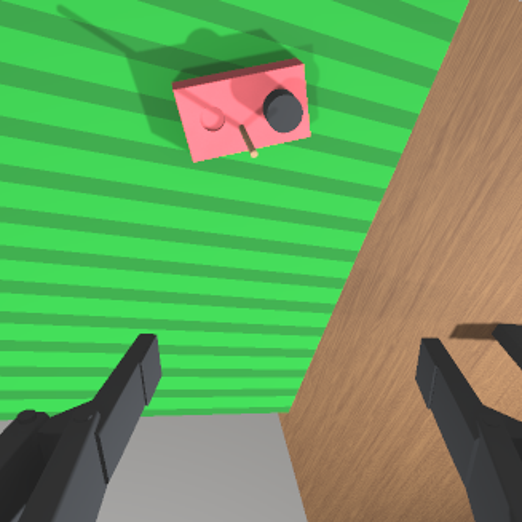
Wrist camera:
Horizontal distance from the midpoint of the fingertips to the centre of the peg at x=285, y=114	6.4 centimeters
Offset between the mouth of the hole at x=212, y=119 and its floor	0.3 centimeters
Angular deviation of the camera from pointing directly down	37°
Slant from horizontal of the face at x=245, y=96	0°
